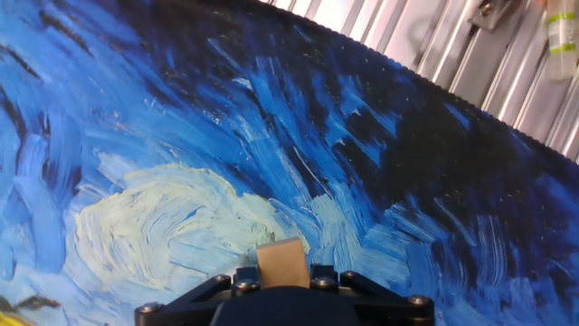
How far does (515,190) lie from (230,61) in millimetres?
321

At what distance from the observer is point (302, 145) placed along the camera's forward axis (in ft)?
1.344

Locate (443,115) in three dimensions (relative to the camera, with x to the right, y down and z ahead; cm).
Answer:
(15.5, -4.5, 42.0)

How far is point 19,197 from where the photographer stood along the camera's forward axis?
0.390m

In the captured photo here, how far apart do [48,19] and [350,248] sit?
1.207 feet

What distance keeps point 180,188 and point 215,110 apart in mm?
84

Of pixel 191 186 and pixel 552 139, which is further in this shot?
pixel 552 139

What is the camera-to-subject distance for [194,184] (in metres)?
0.402

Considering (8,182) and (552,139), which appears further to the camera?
(552,139)

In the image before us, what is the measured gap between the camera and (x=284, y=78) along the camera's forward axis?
0.407m

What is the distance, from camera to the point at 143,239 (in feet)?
1.307

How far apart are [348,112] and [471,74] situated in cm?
13.4

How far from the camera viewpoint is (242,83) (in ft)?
1.327

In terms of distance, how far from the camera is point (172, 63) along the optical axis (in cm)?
40.0

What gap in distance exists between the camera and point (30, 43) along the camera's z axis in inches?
15.33

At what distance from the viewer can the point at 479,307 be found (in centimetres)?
42.5

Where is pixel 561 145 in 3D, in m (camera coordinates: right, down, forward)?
(0.282, -0.015, 0.431)

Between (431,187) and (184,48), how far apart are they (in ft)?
0.934

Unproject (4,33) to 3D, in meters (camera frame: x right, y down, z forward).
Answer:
(-0.274, -0.119, 0.387)

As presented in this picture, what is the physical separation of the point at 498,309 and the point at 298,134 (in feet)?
0.905
